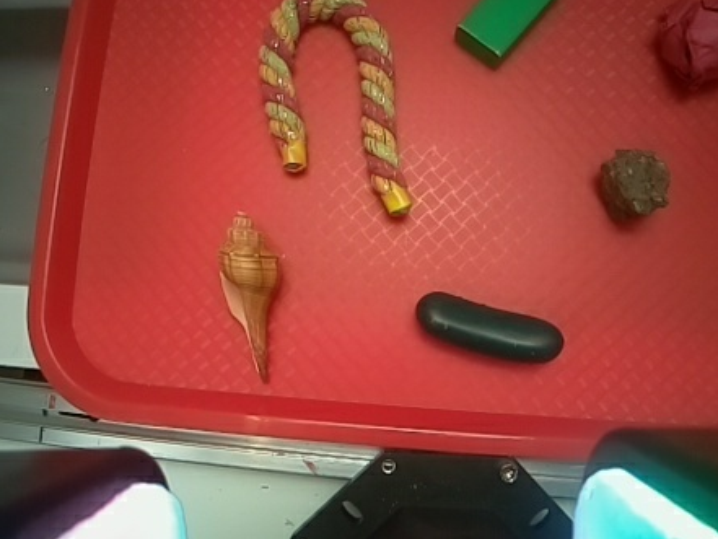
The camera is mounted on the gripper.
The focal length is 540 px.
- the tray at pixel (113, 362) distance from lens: 278mm
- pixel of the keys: no keys in view
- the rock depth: 260mm
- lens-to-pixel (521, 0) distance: 286mm
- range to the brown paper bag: no brown paper bag in view
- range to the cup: can't see any cup
